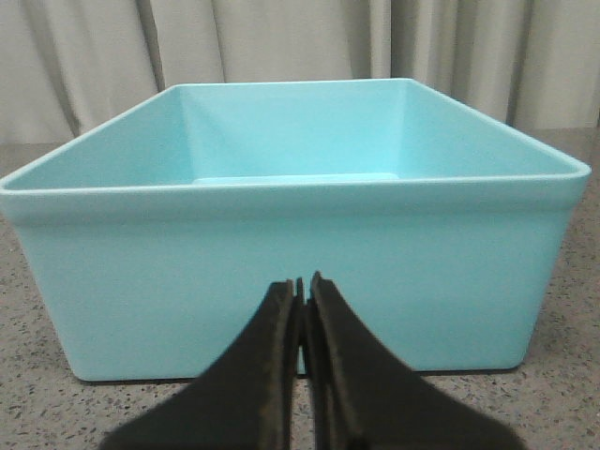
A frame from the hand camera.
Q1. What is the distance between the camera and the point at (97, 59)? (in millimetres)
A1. 638

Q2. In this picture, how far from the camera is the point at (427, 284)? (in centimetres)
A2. 19.8

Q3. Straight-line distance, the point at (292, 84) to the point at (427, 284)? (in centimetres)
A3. 31.2

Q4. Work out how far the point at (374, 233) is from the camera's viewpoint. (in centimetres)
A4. 18.6

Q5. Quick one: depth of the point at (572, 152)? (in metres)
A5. 0.566

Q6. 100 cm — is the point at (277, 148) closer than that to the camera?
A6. Yes.

